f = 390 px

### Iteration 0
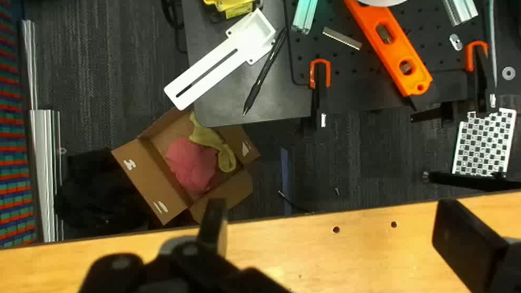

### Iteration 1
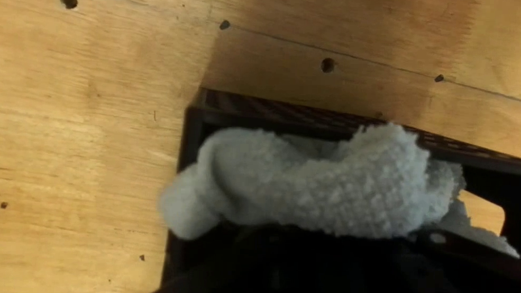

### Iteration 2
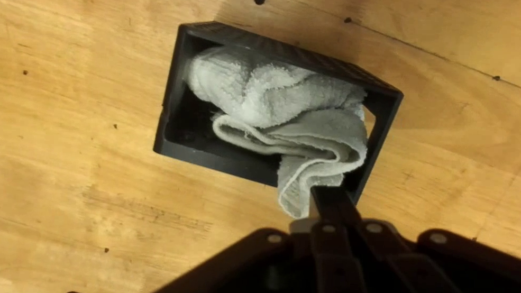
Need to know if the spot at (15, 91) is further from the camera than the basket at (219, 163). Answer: yes
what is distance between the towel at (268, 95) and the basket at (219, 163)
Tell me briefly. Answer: About 5 cm, straight-line.
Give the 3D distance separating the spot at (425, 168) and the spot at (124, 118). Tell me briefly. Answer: ~30 cm
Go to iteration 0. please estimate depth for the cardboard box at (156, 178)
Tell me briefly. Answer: Maybe 126 cm.
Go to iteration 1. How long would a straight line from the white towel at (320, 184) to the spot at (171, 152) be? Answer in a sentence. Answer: It comes to 16 cm.
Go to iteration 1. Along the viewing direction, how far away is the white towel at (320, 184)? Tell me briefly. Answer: Close to 11 cm.
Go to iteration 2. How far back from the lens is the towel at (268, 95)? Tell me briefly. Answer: Roughly 23 cm.
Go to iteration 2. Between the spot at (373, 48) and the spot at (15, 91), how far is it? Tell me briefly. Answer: About 33 cm.
